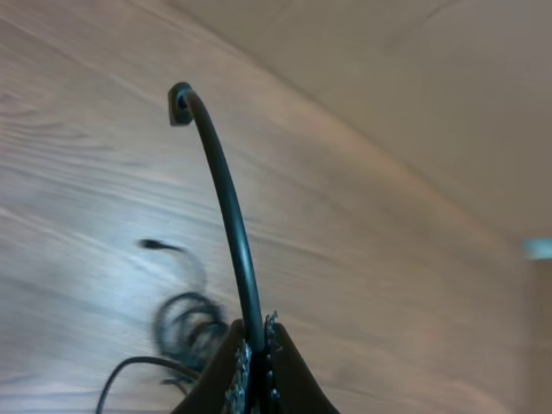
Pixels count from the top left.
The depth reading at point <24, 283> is 416 mm.
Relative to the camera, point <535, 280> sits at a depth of 949 mm.
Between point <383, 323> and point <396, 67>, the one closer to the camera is point <396, 67>.
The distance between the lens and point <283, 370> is 67 mm.
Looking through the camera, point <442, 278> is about 789 mm away.
